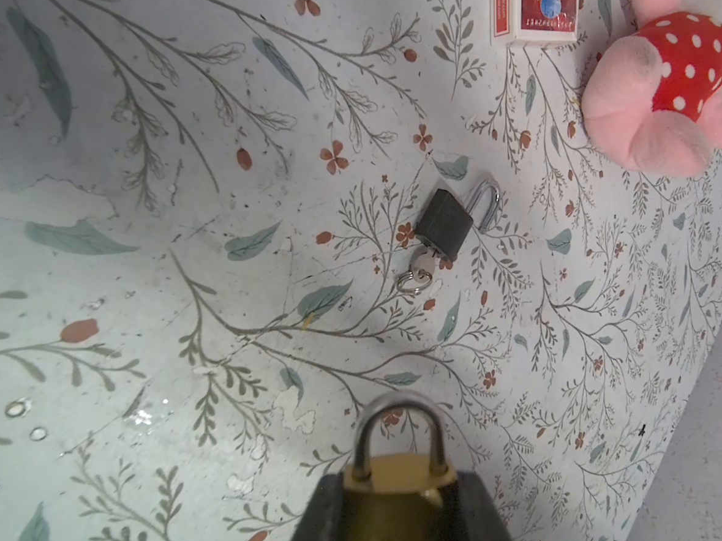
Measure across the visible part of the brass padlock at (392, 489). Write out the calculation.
True span ~ 2.0 cm
Opposite edges: (344, 489), (438, 489)
Span in pixels = 438 - 344 = 94 px
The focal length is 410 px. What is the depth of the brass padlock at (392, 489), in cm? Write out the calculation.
Depth = focal length * true span / span in pixels = 410 * 2.0 / 94 = 8.7 cm
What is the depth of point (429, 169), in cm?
23.1
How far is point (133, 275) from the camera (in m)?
0.156
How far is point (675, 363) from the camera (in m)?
0.536
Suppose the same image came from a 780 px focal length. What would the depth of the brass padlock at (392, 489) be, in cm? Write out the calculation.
Depth = focal length * true span / span in pixels = 780 * 2.0 / 94 = 16.6 cm
